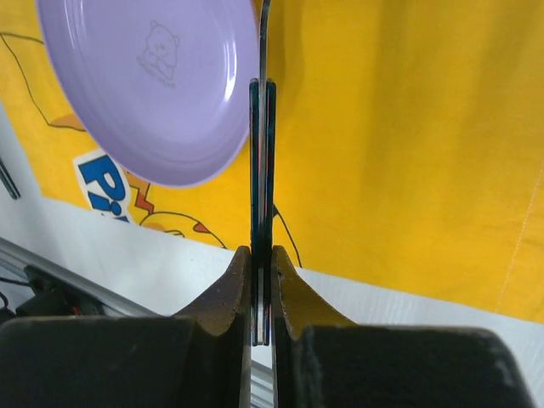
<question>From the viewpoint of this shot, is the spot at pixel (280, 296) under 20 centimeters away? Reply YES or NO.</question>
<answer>YES</answer>
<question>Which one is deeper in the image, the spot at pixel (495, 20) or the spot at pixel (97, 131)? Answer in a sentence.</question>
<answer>The spot at pixel (97, 131) sits farther back.</answer>
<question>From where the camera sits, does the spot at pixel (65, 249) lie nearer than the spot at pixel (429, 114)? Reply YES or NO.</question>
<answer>NO</answer>
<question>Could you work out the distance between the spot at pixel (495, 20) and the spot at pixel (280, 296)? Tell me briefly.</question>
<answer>Close to 15.9 centimeters.</answer>
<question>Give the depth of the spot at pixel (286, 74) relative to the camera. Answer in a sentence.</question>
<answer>That's 20.8 centimeters.</answer>
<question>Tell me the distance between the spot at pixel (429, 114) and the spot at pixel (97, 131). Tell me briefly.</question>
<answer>Estimated: 26.0 centimeters.</answer>
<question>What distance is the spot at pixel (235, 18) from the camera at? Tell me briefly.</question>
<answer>Looks like 20.0 centimeters.</answer>
